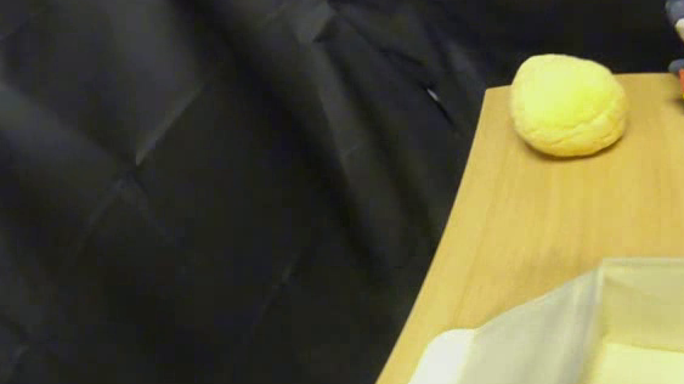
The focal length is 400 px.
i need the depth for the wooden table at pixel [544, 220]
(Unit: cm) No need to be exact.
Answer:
46 cm
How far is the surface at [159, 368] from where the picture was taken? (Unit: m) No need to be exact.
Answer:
0.58 m
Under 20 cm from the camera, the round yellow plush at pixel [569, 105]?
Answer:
No
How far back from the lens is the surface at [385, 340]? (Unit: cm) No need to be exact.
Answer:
101 cm
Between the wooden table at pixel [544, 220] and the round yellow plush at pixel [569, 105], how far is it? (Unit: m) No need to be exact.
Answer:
0.17 m
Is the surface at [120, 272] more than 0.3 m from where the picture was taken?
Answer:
Yes
